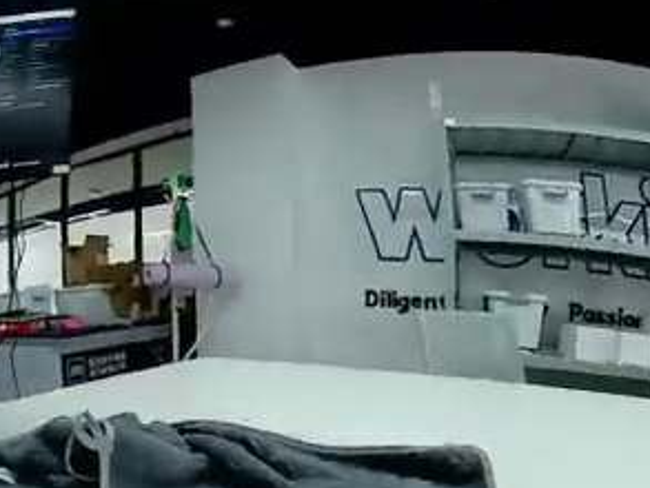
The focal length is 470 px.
For the spot at (569,209) versus the spot at (254,291), the deeper object is the spot at (254,291).
The range from the camera to the spot at (36,342) is 2.0m.
Looking at the spot at (427,431) and the spot at (149,375), the one further back is the spot at (149,375).
The distance separating the spot at (36,342) and the spot at (65,220) is roughly 2.6m.
Going straight from the spot at (254,291) to the spot at (205,333) covers 0.4m.
The spot at (65,220) appears at a camera distance of 4.3m.
The actual distance between the spot at (427,431) and the spot at (149,375) is close to 0.6m.
The distance from the camera to the spot at (205,333) is 3.0m.
